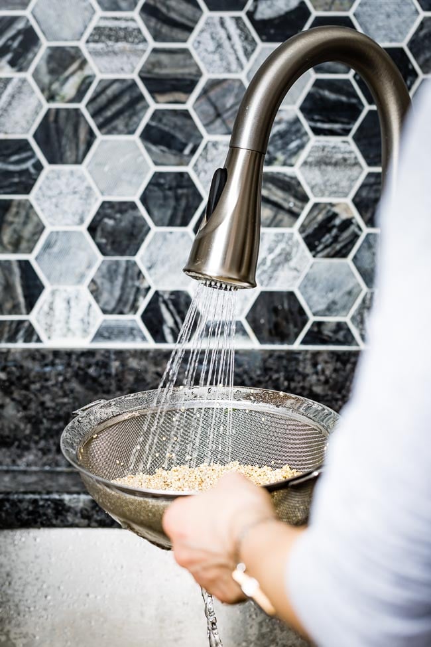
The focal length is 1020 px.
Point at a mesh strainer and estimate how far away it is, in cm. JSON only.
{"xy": [252, 444], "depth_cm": 96.9}
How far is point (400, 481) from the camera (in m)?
0.514
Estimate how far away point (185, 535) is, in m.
0.632
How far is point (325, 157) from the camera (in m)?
1.211
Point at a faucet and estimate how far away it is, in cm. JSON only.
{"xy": [251, 138], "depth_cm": 72.0}
